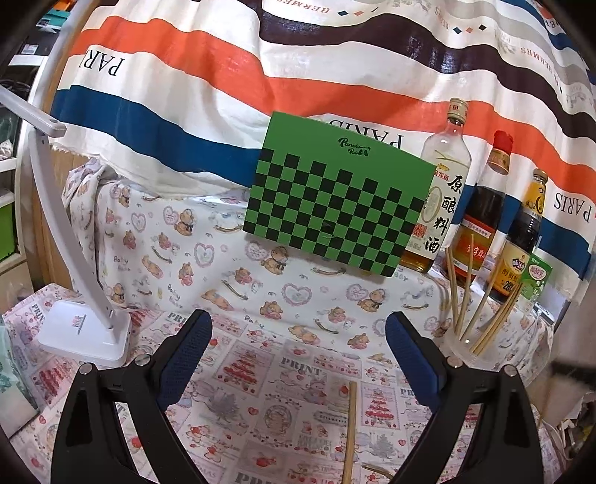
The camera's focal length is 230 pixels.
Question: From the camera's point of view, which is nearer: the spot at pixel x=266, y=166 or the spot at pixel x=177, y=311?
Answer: spot at pixel x=266, y=166

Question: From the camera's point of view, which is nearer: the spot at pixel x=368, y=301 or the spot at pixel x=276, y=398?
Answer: spot at pixel x=276, y=398

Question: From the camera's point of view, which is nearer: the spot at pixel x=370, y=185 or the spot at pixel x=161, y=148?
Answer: spot at pixel x=370, y=185

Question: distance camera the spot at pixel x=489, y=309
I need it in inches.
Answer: 10.1

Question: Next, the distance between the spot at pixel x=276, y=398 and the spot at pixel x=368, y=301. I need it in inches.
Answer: 6.5

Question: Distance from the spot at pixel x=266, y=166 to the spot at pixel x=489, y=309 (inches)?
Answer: 15.0

